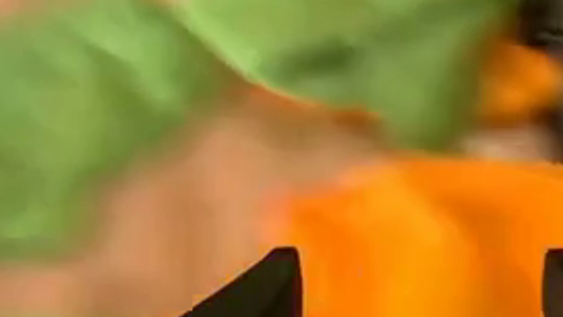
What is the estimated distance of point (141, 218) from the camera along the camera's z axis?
46.7 cm

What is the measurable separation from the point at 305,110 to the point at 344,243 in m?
0.170

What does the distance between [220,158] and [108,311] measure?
0.407 feet

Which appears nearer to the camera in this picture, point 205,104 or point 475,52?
point 475,52

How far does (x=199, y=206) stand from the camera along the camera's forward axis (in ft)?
1.524

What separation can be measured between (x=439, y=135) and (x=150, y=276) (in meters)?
0.210

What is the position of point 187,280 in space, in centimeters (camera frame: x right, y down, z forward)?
(-5.9, 7.9, 44.3)

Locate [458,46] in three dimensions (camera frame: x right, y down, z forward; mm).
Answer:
(119, -75, 439)

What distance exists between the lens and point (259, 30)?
0.450 m

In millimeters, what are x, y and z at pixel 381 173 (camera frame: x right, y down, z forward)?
(52, 7, 341)

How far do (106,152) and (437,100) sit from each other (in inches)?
9.04

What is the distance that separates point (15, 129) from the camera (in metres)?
0.495

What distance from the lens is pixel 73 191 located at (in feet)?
1.563

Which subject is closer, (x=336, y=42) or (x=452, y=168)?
(x=452, y=168)

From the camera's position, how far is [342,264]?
0.330 m

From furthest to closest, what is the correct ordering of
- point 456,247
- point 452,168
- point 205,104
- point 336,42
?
point 205,104 → point 336,42 → point 452,168 → point 456,247

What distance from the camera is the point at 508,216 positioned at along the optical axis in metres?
0.312

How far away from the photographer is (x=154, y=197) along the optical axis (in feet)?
1.551

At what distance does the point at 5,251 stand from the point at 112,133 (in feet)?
0.341

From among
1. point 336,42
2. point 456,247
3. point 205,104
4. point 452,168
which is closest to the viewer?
point 456,247

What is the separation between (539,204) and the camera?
313 millimetres

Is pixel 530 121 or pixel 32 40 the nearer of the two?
pixel 530 121

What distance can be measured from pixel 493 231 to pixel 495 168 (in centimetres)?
3.9
